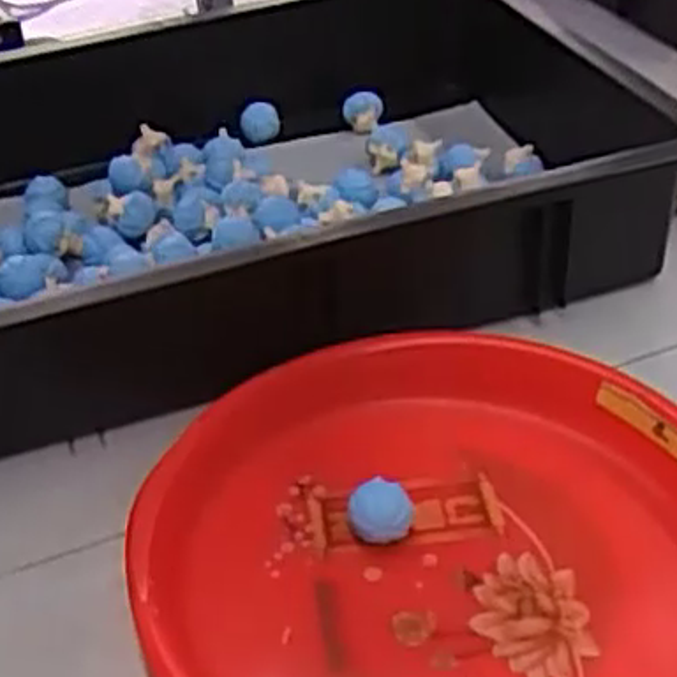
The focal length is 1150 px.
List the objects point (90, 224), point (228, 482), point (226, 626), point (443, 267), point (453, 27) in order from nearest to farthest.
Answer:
1. point (226, 626)
2. point (228, 482)
3. point (443, 267)
4. point (90, 224)
5. point (453, 27)

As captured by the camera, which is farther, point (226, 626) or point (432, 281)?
point (432, 281)

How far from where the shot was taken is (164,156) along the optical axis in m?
0.745

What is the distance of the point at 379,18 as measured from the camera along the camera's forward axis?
2.577 ft

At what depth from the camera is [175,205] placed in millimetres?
689

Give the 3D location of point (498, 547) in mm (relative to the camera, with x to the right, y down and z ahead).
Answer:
(68, 90, 508)

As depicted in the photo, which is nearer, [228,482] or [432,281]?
[228,482]

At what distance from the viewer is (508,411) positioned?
566 mm

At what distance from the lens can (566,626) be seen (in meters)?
0.472

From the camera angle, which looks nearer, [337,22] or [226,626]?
[226,626]

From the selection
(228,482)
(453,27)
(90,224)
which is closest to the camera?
(228,482)

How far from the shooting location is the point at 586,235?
0.609m

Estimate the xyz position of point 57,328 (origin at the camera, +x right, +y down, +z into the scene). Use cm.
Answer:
(-12.8, -0.4, 51.7)

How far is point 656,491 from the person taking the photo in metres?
0.514

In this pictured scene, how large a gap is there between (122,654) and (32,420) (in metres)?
0.130

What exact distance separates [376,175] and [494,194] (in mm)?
182

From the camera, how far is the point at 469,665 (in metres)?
0.460

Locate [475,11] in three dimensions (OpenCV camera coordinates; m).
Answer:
(0.091, -0.219, 0.772)

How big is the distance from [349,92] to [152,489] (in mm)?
381

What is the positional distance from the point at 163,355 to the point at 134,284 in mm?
50

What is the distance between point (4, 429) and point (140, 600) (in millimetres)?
139

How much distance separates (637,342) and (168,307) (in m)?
0.251

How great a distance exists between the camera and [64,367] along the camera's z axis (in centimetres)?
53.7
